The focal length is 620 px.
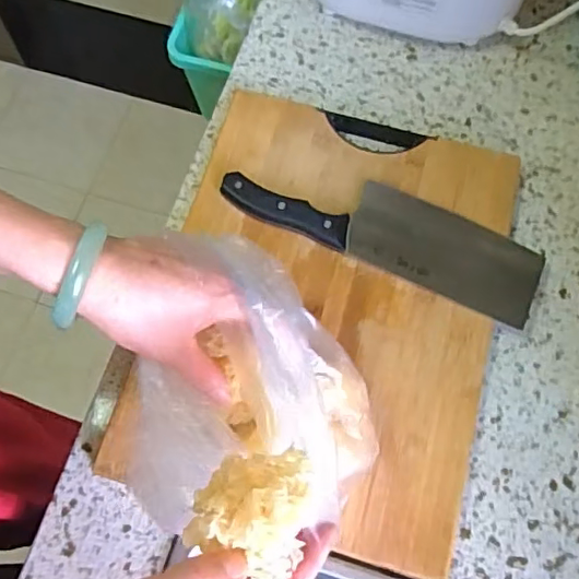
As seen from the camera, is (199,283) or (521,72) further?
(521,72)

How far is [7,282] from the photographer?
145.1 cm

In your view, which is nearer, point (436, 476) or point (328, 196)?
point (436, 476)

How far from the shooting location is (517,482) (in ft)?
1.717

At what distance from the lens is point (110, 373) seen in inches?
21.44

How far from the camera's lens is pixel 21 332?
1.402 m

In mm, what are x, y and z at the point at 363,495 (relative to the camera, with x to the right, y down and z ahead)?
(58, 164, 488)

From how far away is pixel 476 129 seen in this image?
2.134 ft

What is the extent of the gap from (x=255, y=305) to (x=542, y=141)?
0.427 meters

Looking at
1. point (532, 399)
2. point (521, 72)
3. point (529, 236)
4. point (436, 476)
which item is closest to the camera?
point (436, 476)

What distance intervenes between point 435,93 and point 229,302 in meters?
0.420

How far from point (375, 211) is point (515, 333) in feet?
0.557

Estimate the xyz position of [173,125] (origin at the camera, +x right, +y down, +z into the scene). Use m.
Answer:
(-0.287, -0.402, 1.505)

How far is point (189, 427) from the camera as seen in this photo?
1.192ft

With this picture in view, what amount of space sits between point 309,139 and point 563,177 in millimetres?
259

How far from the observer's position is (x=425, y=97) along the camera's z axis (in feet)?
2.183

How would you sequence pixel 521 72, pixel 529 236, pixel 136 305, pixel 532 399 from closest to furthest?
pixel 136 305 → pixel 532 399 → pixel 529 236 → pixel 521 72

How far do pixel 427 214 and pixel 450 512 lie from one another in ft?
0.857

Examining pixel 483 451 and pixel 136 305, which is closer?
pixel 136 305

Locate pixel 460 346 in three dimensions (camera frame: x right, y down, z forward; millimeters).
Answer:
(147, 50, 537)

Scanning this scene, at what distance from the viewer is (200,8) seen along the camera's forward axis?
65.1 cm

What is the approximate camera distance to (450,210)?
23.65 inches
